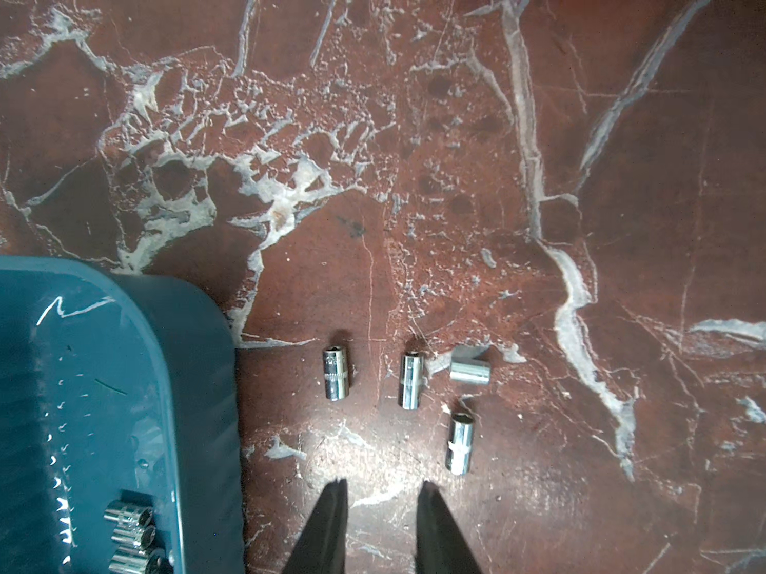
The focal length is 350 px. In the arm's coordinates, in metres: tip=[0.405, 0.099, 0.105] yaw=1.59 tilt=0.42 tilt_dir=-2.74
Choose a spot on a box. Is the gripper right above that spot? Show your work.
Box: at (203, 373)
Where the gripper would land: (407, 397)
Gap right in the picture: about -0.091 m
Gap up in the picture: about 0.016 m
Picture right, in the arm's axes = (cos(yaw), sin(yaw)) = (cos(1.59), sin(1.59)) = (-0.019, 1.000)
Picture up, in the arm's axes = (-sin(yaw), cos(yaw)) = (-1.000, -0.019)
Move = gap right * picture right + gap up * picture up = -0.091 * (-0.019, 1.000) + 0.016 * (-1.000, -0.019) = (-0.014, -0.091) m
Target = tip + move = (0.405, 0.099) + (-0.014, -0.091) = (0.391, 0.008) m
Distance to move = sqrt((-0.014)^2 + (-0.091)^2) = 0.092 m
Lined up (within 0.02 m)? 0.092 >= 0.02, so no
